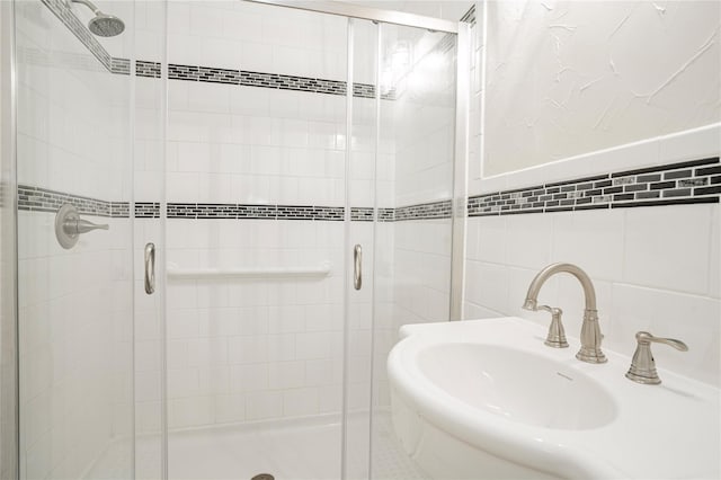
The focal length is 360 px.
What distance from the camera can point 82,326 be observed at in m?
1.00

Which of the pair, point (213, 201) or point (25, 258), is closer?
point (25, 258)

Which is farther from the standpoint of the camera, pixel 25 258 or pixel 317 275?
pixel 317 275

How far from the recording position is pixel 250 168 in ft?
6.32

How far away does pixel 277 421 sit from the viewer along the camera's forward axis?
1.97 m

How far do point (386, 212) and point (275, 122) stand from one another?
0.98m

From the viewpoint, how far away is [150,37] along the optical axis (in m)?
1.21

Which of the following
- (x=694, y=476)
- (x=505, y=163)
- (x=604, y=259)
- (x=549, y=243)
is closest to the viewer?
(x=694, y=476)

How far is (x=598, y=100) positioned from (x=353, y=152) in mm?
784

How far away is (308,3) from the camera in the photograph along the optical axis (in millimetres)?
1253

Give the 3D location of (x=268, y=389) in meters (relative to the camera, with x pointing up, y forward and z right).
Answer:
(-0.81, 1.98, -0.50)

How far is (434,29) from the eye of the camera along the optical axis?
1.34m

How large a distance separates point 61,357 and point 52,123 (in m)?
0.61

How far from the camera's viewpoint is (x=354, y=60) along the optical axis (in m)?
1.36

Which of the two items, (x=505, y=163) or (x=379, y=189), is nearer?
(x=505, y=163)

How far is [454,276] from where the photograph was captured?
136cm

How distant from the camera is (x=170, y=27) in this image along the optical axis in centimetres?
181

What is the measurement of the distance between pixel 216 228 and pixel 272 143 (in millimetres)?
533

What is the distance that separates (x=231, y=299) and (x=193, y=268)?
0.25m

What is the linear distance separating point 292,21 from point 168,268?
1.46 metres

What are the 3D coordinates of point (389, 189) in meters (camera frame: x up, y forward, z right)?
(0.18, 1.34, 0.11)

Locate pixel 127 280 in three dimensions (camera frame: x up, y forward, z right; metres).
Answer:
(-0.13, 1.15, -0.74)

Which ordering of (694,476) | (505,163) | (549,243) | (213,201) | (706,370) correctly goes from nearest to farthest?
(694,476) → (706,370) → (549,243) → (505,163) → (213,201)
